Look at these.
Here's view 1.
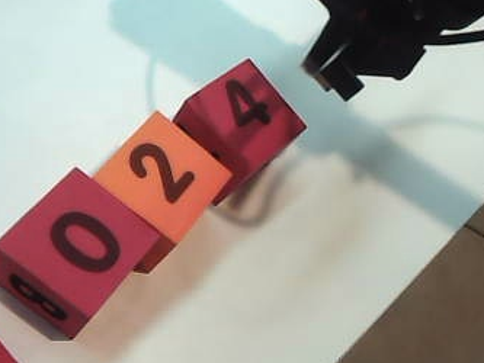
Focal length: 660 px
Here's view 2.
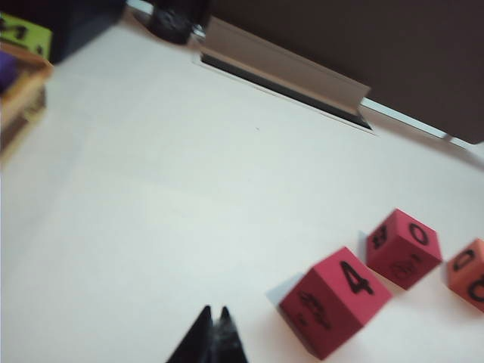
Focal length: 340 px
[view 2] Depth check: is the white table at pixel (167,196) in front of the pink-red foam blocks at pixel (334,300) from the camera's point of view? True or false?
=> false
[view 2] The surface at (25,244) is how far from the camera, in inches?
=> 8.6
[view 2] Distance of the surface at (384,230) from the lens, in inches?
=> 14.3
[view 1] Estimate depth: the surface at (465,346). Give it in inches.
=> 52.8
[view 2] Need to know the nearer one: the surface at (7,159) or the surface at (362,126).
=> surface at (7,159)
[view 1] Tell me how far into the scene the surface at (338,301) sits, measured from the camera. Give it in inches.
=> 15.3
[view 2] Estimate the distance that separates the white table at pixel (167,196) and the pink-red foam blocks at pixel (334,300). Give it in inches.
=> 6.4
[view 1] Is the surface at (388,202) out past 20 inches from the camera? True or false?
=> false
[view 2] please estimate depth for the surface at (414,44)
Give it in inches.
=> 28.3
